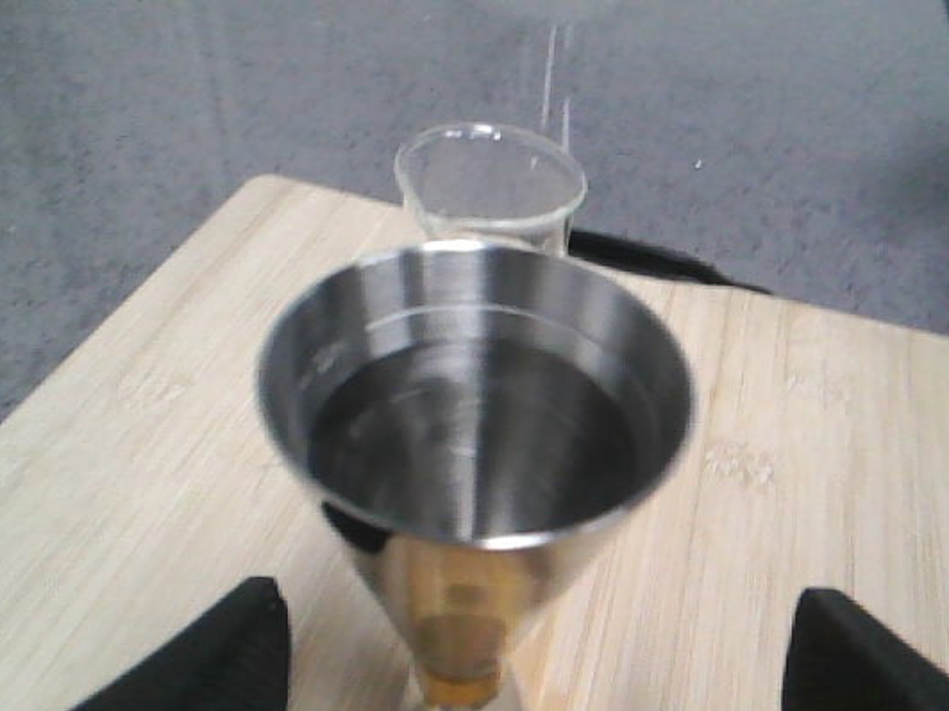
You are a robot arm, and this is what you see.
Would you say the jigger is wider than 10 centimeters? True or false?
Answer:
False.
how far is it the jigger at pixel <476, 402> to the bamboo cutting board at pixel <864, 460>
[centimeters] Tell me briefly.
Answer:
Estimated: 17.3 centimeters.
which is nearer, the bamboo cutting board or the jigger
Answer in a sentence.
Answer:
The jigger is the nearer one.
